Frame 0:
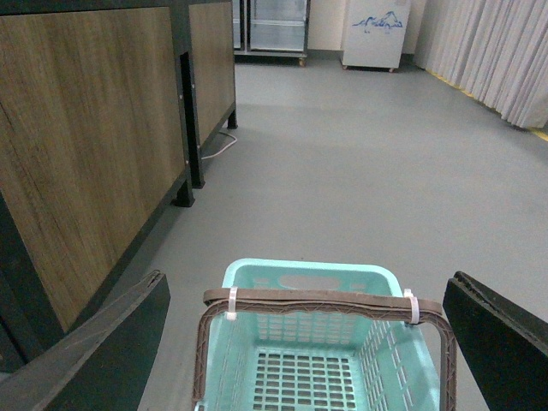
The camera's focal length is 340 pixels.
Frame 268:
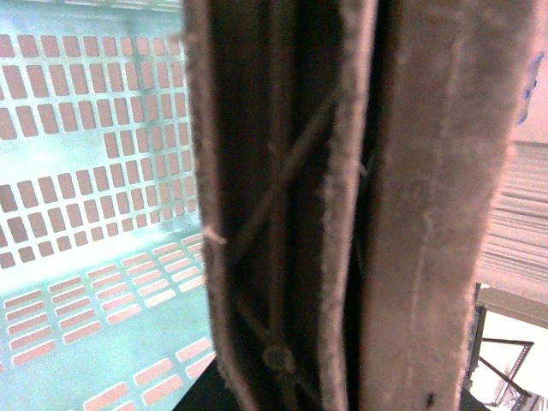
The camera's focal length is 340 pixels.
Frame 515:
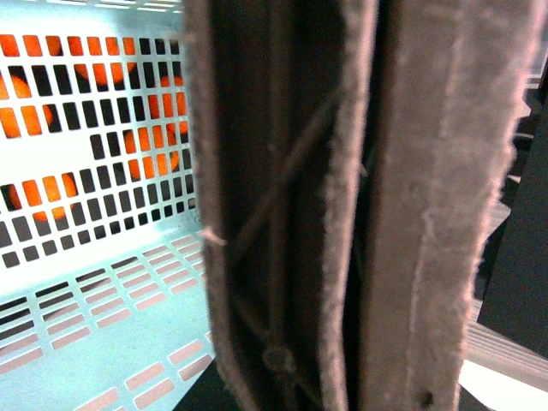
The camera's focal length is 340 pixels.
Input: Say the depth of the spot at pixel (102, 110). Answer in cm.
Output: approximately 27.0 cm
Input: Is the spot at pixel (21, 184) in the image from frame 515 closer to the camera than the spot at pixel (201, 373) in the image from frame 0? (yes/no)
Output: yes
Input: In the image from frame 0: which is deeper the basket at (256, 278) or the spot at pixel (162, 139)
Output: the spot at pixel (162, 139)
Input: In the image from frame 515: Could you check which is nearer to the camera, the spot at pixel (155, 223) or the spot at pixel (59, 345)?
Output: the spot at pixel (59, 345)
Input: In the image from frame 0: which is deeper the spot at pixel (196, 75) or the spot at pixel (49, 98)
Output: the spot at pixel (196, 75)
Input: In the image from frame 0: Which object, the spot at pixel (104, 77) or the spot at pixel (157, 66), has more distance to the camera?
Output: the spot at pixel (157, 66)
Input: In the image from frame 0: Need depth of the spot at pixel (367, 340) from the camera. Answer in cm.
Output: approximately 62.2 cm
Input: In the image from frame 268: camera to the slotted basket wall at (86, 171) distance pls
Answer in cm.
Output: approximately 27.8 cm
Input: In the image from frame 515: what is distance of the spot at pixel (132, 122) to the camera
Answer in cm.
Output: approximately 28.9 cm
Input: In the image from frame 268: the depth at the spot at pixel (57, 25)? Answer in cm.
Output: approximately 23.4 cm
